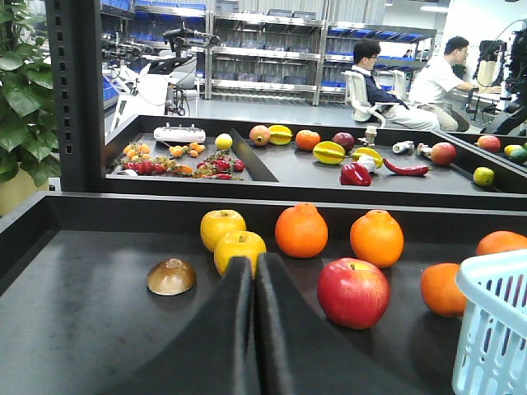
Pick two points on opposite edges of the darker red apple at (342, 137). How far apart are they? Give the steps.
True span ~ 7.7 cm
Edge pixels: (336, 133), (353, 146)
Apparent span = sqrt((353 - 336)**2 + (146 - 133)**2) = 21 px
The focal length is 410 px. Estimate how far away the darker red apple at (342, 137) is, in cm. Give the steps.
Depth = focal length * true span / apparent span = 410 * 7.7 / 21 = 150.3 cm
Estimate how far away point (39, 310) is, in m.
0.533
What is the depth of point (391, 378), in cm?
6.3
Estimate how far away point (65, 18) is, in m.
0.690
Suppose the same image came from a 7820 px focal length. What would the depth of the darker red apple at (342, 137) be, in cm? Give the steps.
Depth = focal length * true span / apparent span = 7820 * 7.7 / 21 = 2867.3 cm
